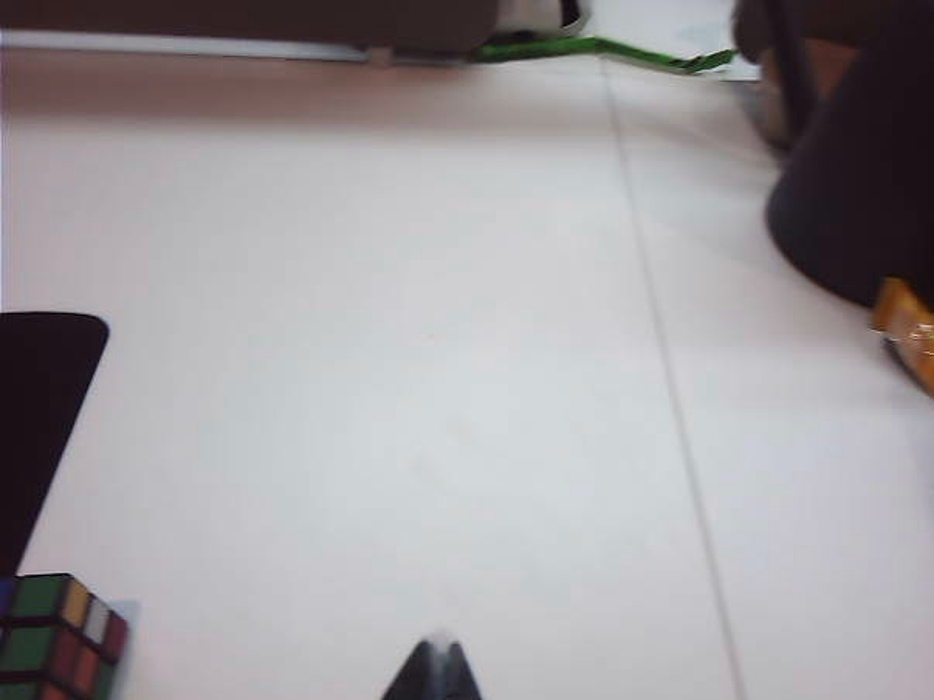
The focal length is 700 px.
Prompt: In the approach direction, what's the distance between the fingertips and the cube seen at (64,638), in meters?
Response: 0.108

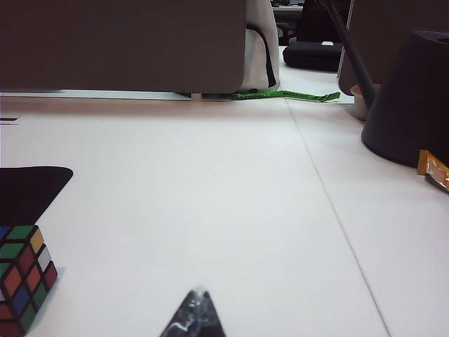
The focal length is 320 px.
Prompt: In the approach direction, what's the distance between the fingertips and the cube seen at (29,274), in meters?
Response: 0.098

